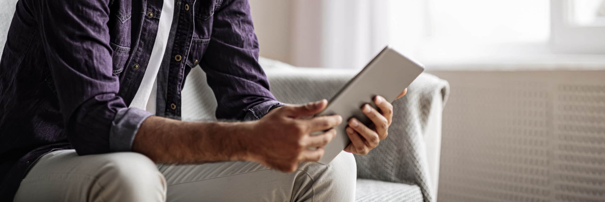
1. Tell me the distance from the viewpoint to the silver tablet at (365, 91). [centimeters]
Around 100.8 centimeters
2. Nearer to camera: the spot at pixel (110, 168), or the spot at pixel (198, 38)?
The spot at pixel (110, 168)
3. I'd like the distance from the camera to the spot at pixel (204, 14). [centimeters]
Around 132.2 centimeters
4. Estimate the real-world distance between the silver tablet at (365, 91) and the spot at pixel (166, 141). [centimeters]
Around 32.4 centimeters
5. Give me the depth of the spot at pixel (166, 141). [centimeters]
Around 93.7 centimeters
